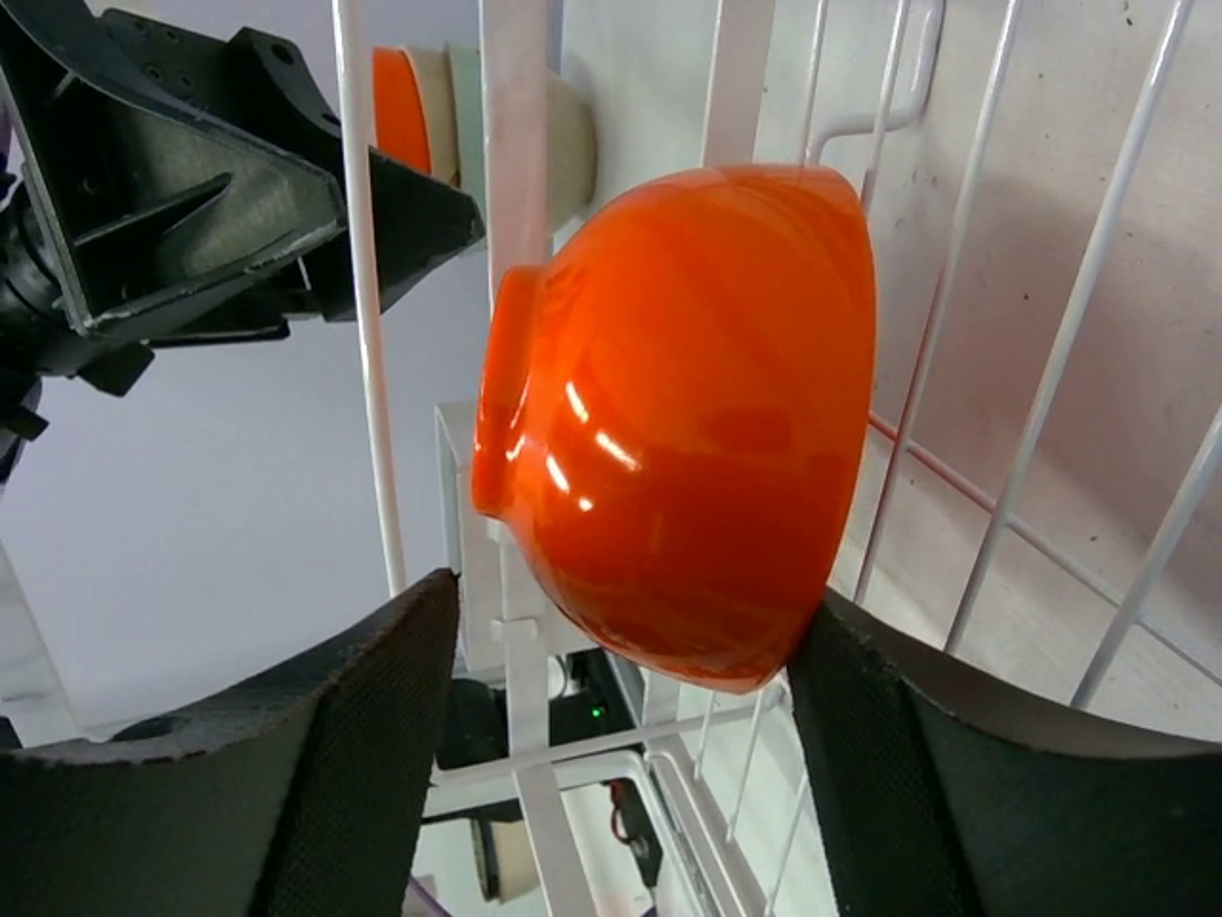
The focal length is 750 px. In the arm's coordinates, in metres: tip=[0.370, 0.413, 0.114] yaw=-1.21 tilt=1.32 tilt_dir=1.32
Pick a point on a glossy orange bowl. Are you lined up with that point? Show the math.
Glossy orange bowl: pixel (680, 371)
Spot straight below the gripper: (1005, 511)
Gap right in the image ≈ 0.036 m (measured parallel to the ground, though from here the point appears left of the landing spot)
Gap up in the image ≈ 0.043 m
Image right, in the arm's axes = (cos(yaw), sin(yaw)) = (cos(-1.21), sin(-1.21)) = (0.353, -0.936)
Image up, in the arm's axes = (-sin(yaw), cos(yaw)) = (0.936, 0.353)
Move = gap right × image right + gap up × image up = 0.036 × (0.353, -0.936) + 0.043 × (0.936, 0.353) = (0.053, -0.019) m
New position = tip + move = (0.370, 0.413) + (0.053, -0.019) = (0.423, 0.394) m
Distance to move = √(0.053² + (-0.019)²) = 0.056 m
Lined up (within 0.02 m)? 0.056 ≥ 0.02, so no
